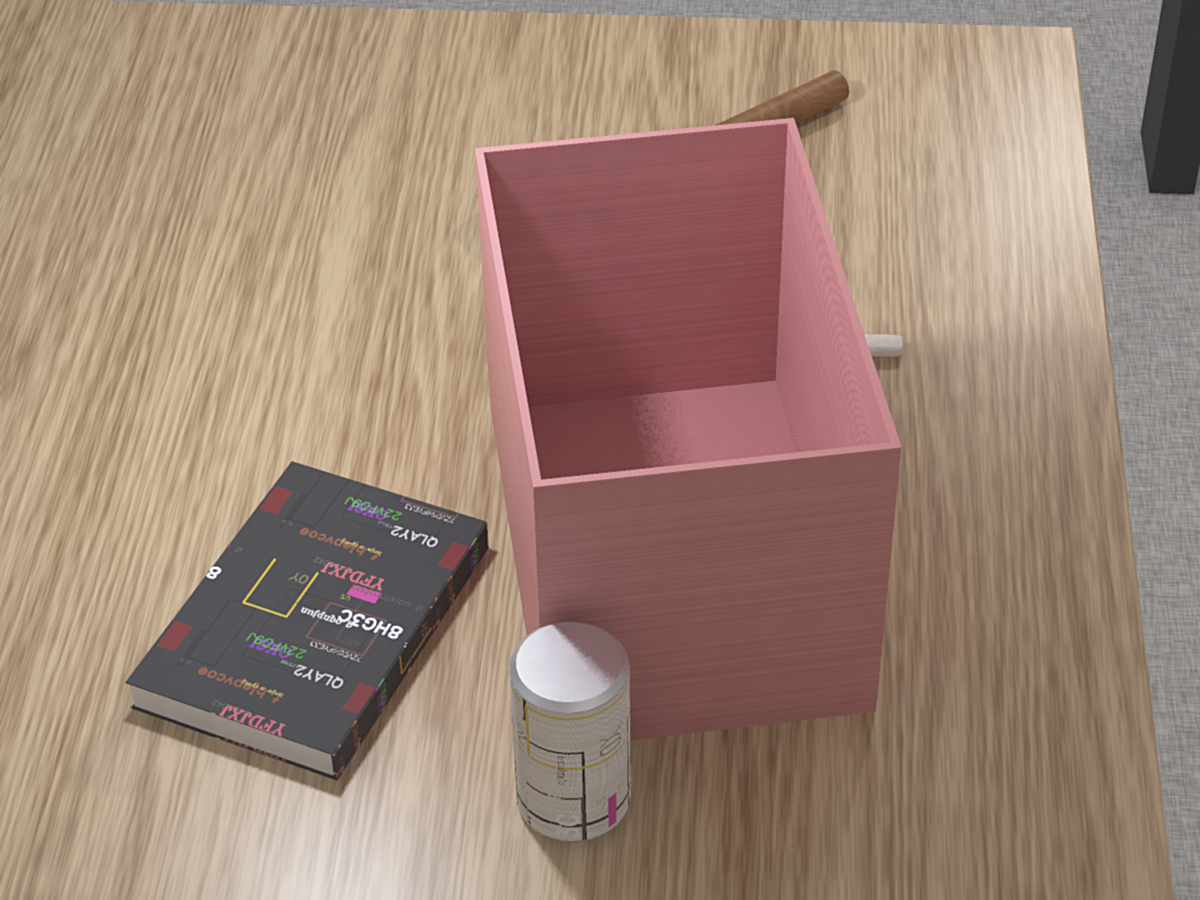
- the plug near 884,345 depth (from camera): 174cm
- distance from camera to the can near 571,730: 138cm
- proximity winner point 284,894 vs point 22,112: point 284,894
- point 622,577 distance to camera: 140cm
